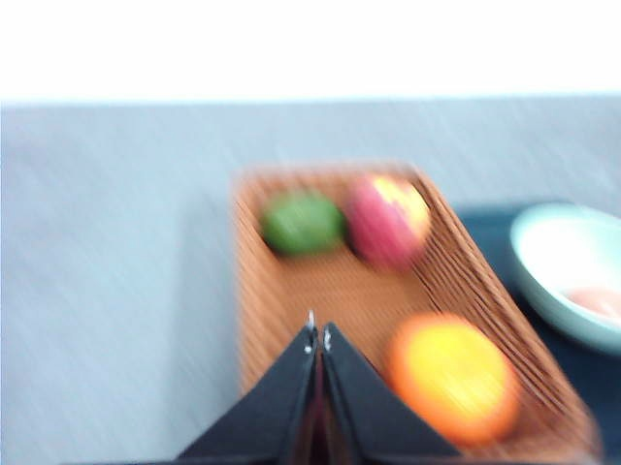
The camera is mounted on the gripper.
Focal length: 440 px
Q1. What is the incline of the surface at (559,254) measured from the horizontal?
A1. Approximately 52 deg

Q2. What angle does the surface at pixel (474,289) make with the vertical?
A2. Approximately 25 deg

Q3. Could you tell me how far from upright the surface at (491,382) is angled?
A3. Approximately 64 deg

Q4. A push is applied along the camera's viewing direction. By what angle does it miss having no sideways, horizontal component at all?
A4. Approximately 50 deg

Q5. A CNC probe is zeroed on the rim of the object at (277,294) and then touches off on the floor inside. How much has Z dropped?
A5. Approximately 55 mm

